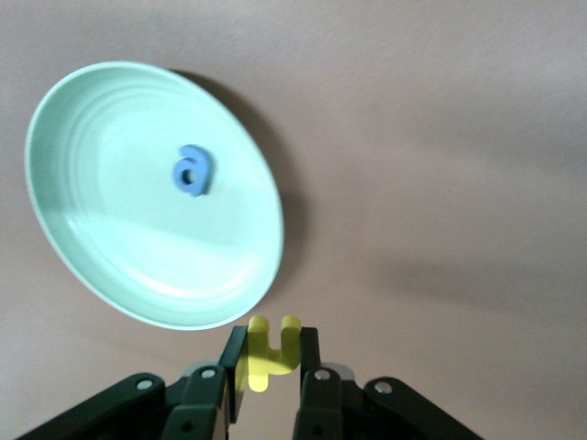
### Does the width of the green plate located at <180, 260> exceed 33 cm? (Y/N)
N

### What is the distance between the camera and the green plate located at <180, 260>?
28.9 cm.

